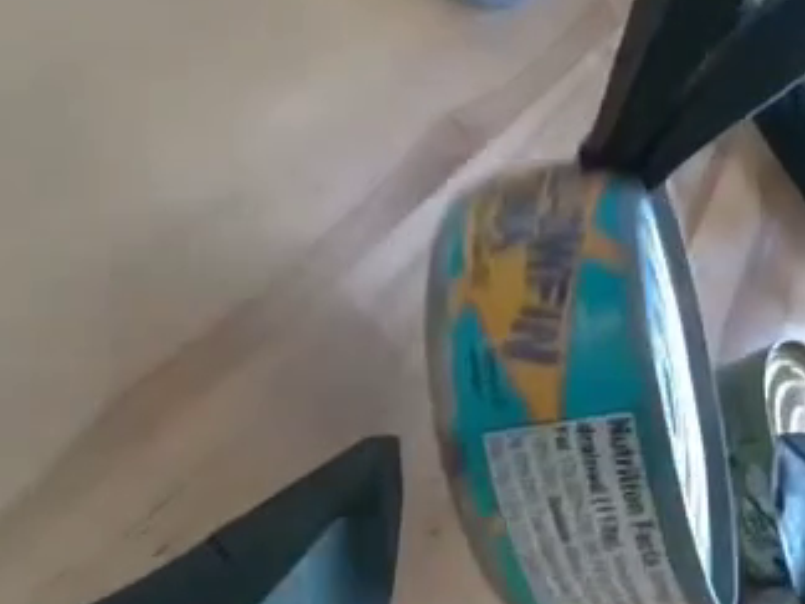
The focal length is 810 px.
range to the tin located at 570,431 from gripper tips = 7 mm
